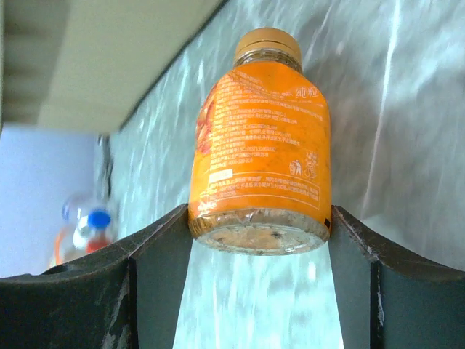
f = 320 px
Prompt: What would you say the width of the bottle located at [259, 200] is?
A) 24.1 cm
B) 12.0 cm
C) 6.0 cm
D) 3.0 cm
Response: C) 6.0 cm

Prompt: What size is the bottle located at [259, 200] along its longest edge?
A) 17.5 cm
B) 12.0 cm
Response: B) 12.0 cm

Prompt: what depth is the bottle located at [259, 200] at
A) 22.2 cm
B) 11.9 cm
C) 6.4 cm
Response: B) 11.9 cm

